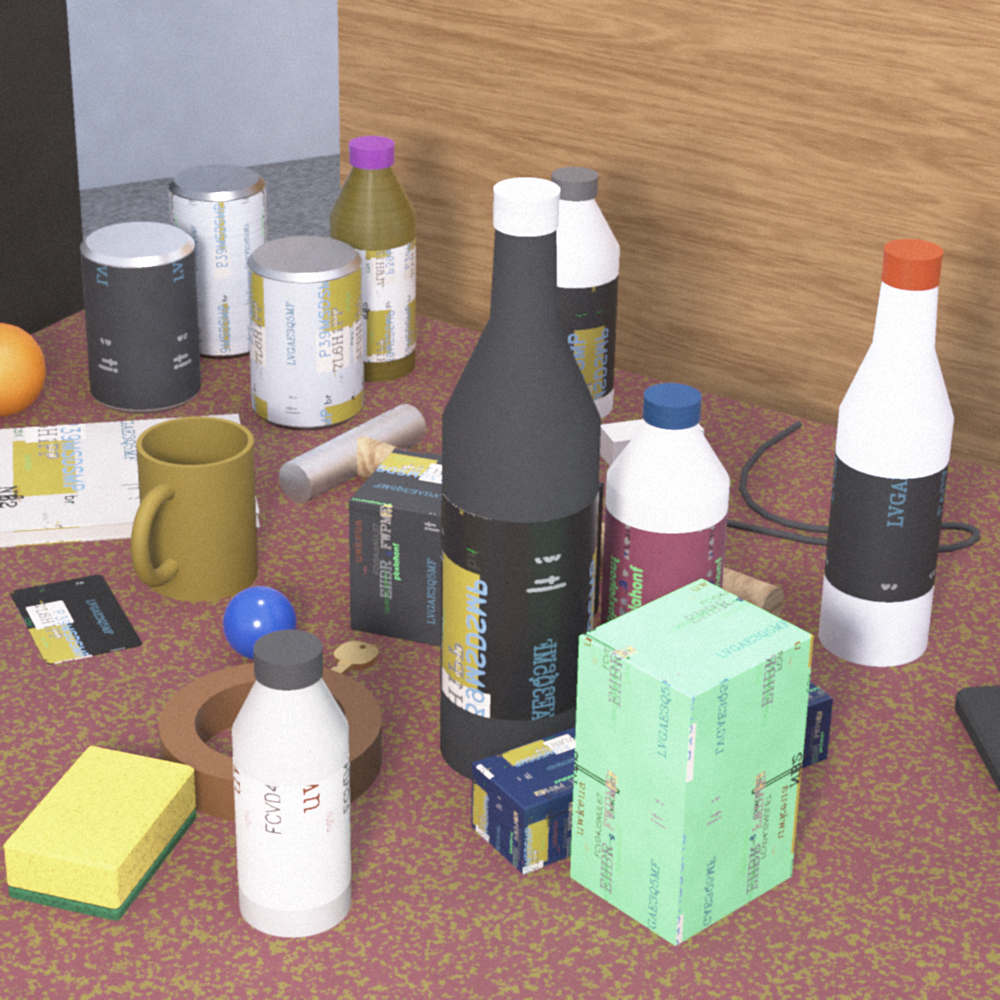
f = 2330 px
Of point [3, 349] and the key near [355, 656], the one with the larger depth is point [3, 349].
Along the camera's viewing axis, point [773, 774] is 1.1 metres out.
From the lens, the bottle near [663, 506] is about 1.2 metres away.
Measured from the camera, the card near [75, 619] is 1.3 metres away.
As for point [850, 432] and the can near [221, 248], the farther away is the can near [221, 248].
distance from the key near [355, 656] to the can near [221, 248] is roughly 0.4 metres
